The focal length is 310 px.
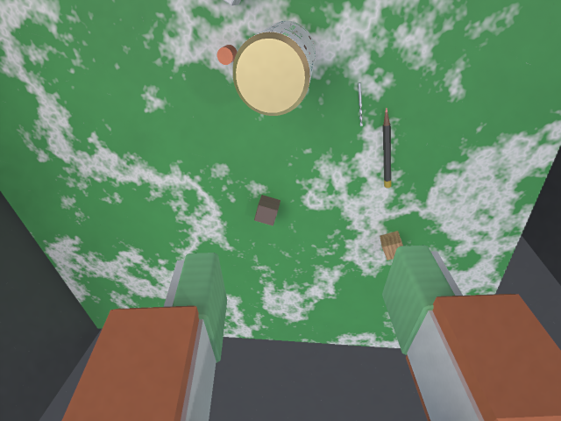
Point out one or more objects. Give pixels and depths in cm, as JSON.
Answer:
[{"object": "pencil", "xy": [387, 150], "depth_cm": 39.7}, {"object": "cube", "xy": [390, 244], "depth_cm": 46.1}, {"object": "cap", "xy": [226, 54], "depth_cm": 34.6}, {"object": "can", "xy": [274, 68], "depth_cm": 25.3}, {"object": "block", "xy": [266, 210], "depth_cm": 45.0}]

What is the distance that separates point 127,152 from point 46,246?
0.318m

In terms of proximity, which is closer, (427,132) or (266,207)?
(427,132)

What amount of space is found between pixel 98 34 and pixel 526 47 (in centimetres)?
47.9

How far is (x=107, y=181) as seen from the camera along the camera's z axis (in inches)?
19.61

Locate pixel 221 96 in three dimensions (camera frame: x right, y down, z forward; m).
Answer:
(-0.075, -0.145, 0.395)

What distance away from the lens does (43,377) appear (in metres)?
0.620

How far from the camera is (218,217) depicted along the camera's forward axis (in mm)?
509

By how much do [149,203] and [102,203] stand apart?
85mm

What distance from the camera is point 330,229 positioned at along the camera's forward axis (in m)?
0.493

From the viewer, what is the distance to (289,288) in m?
0.587

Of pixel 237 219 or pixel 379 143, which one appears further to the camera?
pixel 237 219

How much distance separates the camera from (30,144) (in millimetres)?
476

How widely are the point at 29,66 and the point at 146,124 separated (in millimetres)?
160

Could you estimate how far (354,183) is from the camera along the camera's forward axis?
1.446ft

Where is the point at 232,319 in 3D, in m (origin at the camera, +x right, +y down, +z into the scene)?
(-0.103, 0.235, 0.668)

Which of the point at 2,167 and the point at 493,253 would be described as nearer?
the point at 493,253

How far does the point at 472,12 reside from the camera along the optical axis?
31.2 centimetres
